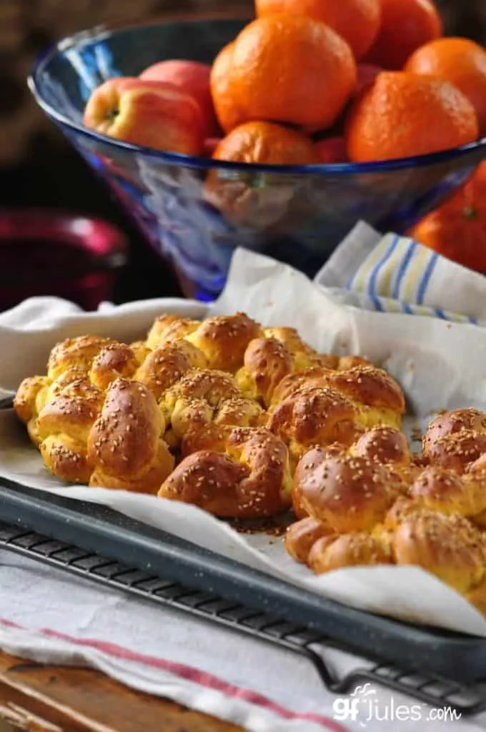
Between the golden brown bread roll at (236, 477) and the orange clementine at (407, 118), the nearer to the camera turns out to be the golden brown bread roll.
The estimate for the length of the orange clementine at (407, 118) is 7 centimeters.
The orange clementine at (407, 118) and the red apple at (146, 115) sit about 15 centimeters from each other.
